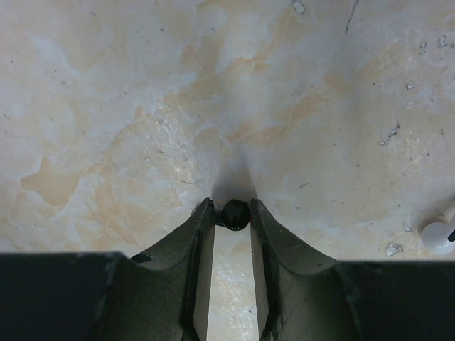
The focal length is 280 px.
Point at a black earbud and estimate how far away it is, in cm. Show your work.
Location: (235, 214)
Edges: (230, 230), (240, 200)
Apparent size = √((240 - 230)² + (230 - 200)²) = 32 px
Actual size ≈ 1.7 cm
Depth = focal length · actual size / apparent size = 280 · 1.7 / 32 = 14.9 cm
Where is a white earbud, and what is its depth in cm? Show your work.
Location: (436, 237)
Edges: (437, 222), (437, 254)
Apparent size = 254 - 222 = 32 px
Actual size ≈ 1.5 cm
Depth = focal length · actual size / apparent size = 280 · 1.5 / 32 = 13.1 cm
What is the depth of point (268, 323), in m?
0.068
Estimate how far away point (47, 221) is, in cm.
18.2
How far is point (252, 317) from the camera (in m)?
0.187
